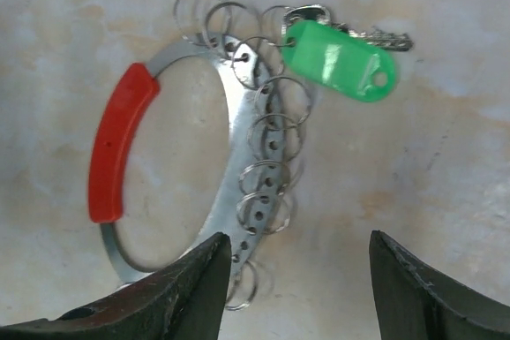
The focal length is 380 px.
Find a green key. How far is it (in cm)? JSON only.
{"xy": [345, 64], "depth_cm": 15.5}
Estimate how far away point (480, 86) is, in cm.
14.8
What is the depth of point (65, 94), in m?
0.189
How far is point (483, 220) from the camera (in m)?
0.155
